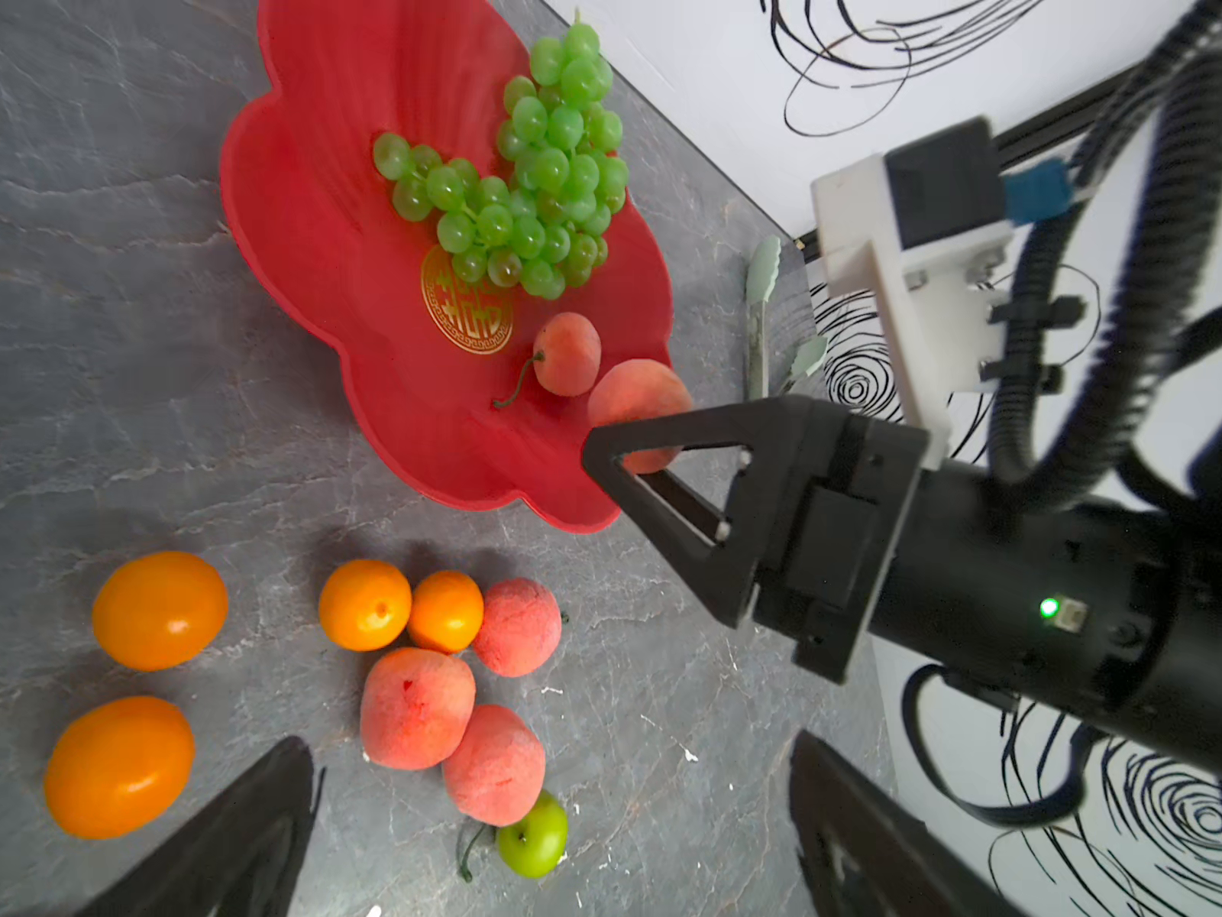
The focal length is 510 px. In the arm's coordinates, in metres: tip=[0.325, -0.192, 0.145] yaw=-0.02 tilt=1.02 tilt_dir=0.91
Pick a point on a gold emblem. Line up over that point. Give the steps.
Gold emblem: pixel (467, 310)
Where the gripper would land: (294, 692)
Gap right in the image ~ 0.065 m
Gap up in the image ~ 0.174 m
Image right, in the arm's axes = (cos(yaw), sin(yaw)) = (cos(-0.02), sin(-0.02)) = (1.000, -0.020)
Image up, in the arm's axes = (-sin(yaw), cos(yaw)) = (0.020, 1.000)
Move = gap right * image right + gap up * image up = 0.065 * (1.000, -0.020) + 0.174 * (0.020, 1.000) = (0.068, 0.173) m
Target = tip + move = (0.325, -0.192) + (0.068, 0.173) = (0.393, -0.019) m
Distance to move = sqrt(0.068**2 + 0.173**2) = 0.186 m
Lined up already (within 0.02 m)? 0.186 >= 0.02, so no
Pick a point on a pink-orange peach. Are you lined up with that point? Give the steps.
Pink-orange peach: pixel (635, 388)
Where the gripper would land: (294, 692)
Gap right in the image ~ 0.076 m
Gap up in the image ~ 0.103 m
Image right, in the arm's axes = (cos(yaw), sin(yaw)) = (cos(-0.02), sin(-0.02)) = (1.000, -0.020)
Image up, in the arm's axes = (-sin(yaw), cos(yaw)) = (0.020, 1.000)
Move = gap right * image right + gap up * image up = 0.076 * (1.000, -0.020) + 0.103 * (0.020, 1.000) = (0.078, 0.101) m
Target = tip + move = (0.325, -0.192) + (0.078, 0.101) = (0.403, -0.091) m
Distance to move = sqrt(0.078**2 + 0.101**2) = 0.128 m
Lined up (within 0.02 m)? 0.128 >= 0.02, so no
